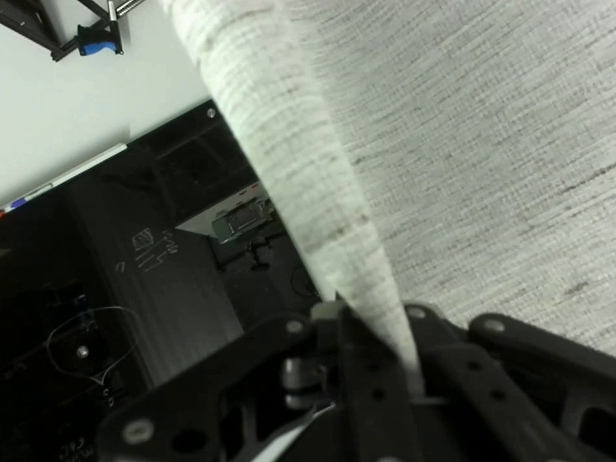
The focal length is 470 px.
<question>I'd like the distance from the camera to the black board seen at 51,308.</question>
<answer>Somewhere near 1.35 meters.</answer>
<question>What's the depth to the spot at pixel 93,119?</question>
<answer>1.38 meters, roughly.</answer>
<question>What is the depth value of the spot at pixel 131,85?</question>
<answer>Close to 1.38 meters.</answer>
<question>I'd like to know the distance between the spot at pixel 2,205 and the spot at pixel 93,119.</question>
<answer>Best guess: 0.39 meters.</answer>
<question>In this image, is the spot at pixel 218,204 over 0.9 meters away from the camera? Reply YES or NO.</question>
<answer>YES</answer>
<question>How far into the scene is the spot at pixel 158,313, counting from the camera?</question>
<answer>Estimated at 1.36 meters.</answer>
